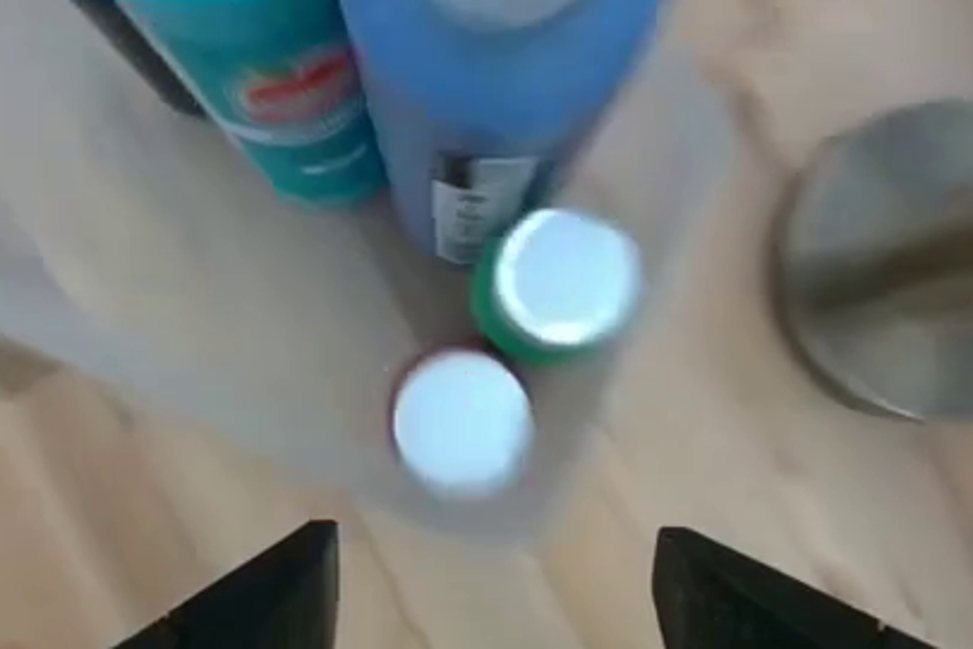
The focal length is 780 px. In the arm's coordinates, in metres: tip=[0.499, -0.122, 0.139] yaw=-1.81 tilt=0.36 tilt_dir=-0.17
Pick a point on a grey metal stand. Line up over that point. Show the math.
Grey metal stand: at (928, 252)
Going straight down, the gripper lands at: (473, 481)
Gap right in the picture: about 0.121 m
Gap up in the picture: about 0.065 m
Picture right, in the arm's axes = (cos(yaw), sin(yaw)) = (cos(-1.81), sin(-1.81)) = (-0.237, -0.972)
Picture up, in the arm's axes = (-sin(yaw), cos(yaw)) = (0.972, -0.237)
Move = gap right * picture right + gap up * picture up = 0.121 * (-0.237, -0.972) + 0.065 * (0.972, -0.237) = (0.035, -0.133) m
Goal = tip + move = (0.499, -0.122) + (0.035, -0.133) = (0.534, -0.255) m
Length of the move = sqrt(0.035^2 + (-0.133)^2) = 0.138 m
Lined up to begin with (within 0.02 m)? 0.138 >= 0.02, so no
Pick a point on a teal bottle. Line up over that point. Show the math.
Teal bottle: at (260, 75)
Going straight down, the gripper lands at: (473, 481)
Gap right in the picture: about -0.041 m
Gap up in the picture: about 0.081 m
Picture right, in the arm's axes = (cos(yaw), sin(yaw)) = (cos(-1.81), sin(-1.81)) = (-0.237, -0.972)
Picture up, in the arm's axes = (-sin(yaw), cos(yaw)) = (0.972, -0.237)
Move = gap right * picture right + gap up * picture up = -0.041 * (-0.237, -0.972) + 0.081 * (0.972, -0.237) = (0.088, 0.021) m
Goal = tip + move = (0.499, -0.122) + (0.088, 0.021) = (0.587, -0.101) m
Length of the move = sqrt(0.088^2 + 0.021^2) = 0.090 m
Lined up to begin with (within 0.02 m)? 0.090 >= 0.02, so no
